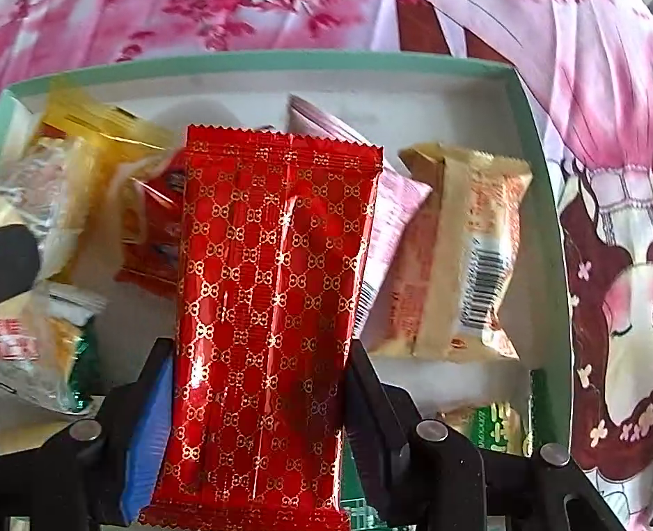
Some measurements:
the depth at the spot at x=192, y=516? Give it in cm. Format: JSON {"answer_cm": 9.8}
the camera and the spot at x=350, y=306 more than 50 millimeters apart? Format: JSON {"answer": true}
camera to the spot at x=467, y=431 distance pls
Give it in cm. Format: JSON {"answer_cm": 16.6}
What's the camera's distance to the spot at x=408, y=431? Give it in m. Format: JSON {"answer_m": 0.085}
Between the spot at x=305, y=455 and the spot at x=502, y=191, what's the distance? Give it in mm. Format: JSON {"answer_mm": 133}
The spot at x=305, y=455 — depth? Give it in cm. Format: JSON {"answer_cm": 10.7}
